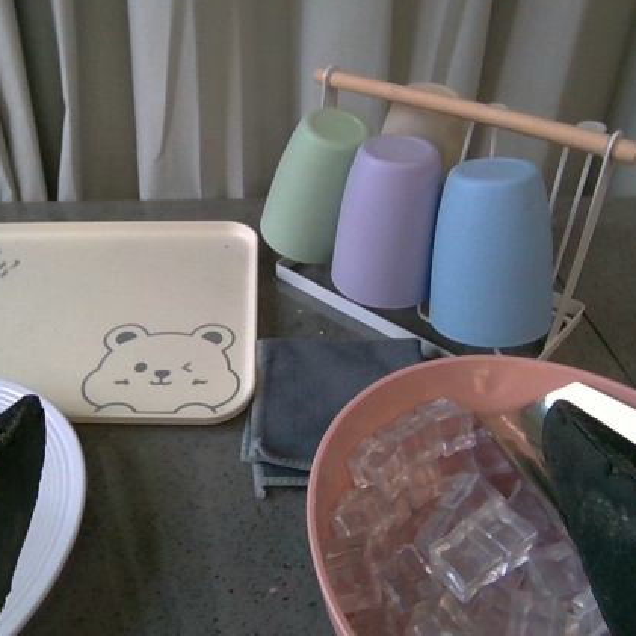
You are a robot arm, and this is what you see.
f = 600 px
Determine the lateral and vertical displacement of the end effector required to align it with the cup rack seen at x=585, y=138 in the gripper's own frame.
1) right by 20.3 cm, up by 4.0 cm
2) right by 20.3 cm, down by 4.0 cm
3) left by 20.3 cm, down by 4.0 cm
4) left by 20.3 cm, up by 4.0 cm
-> 2
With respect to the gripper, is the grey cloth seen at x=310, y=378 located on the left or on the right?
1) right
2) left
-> 1
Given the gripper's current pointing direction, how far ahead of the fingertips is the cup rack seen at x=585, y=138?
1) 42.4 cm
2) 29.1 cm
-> 2
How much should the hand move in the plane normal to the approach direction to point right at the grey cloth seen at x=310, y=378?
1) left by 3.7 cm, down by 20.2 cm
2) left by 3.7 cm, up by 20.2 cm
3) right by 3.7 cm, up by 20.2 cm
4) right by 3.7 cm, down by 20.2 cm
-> 4
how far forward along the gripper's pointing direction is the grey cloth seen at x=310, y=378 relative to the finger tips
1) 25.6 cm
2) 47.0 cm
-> 1
